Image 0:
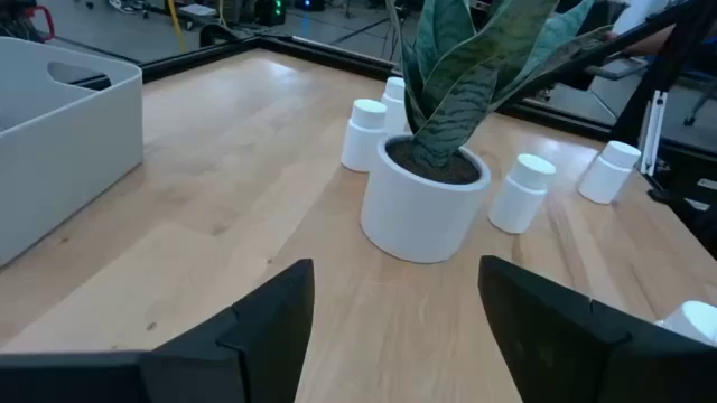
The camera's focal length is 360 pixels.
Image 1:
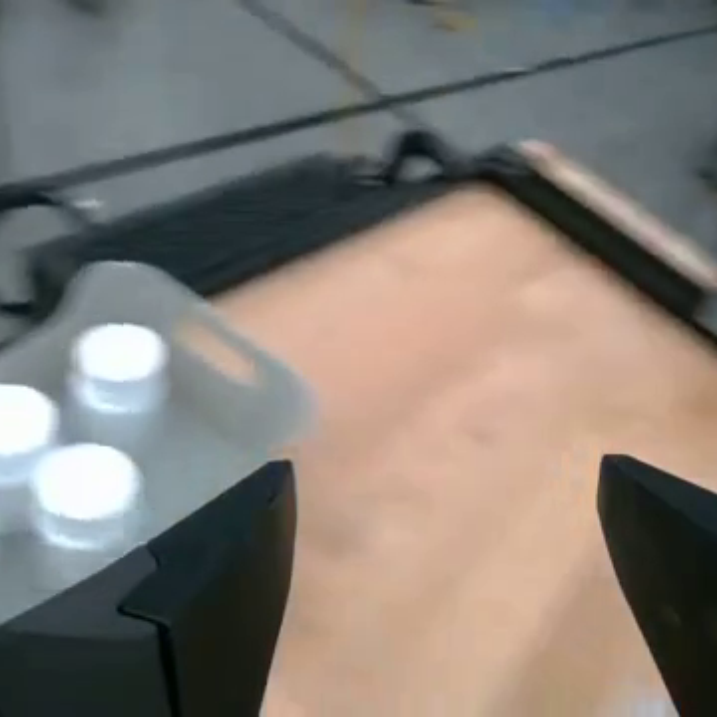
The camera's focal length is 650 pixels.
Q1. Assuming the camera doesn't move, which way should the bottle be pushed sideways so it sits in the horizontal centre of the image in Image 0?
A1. left

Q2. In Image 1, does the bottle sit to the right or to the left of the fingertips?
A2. left

